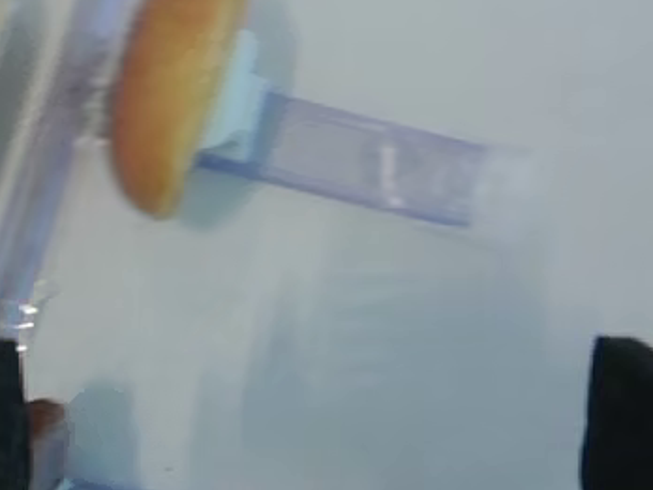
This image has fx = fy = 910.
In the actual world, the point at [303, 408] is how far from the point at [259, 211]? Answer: 0.074 meters.
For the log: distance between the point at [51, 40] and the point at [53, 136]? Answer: 0.036 meters.
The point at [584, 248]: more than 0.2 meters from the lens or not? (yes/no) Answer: Yes.
